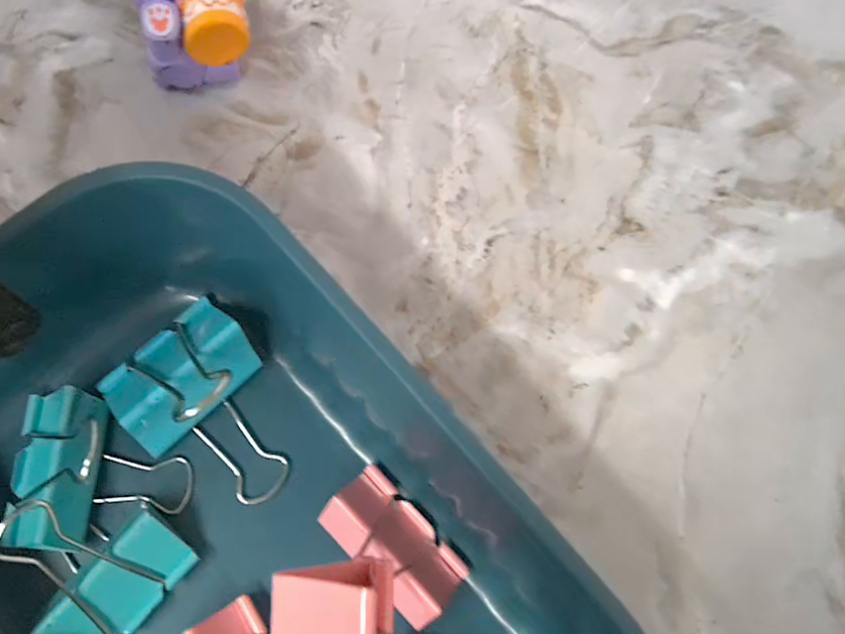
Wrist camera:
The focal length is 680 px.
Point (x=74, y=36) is 0.00 metres above the table.
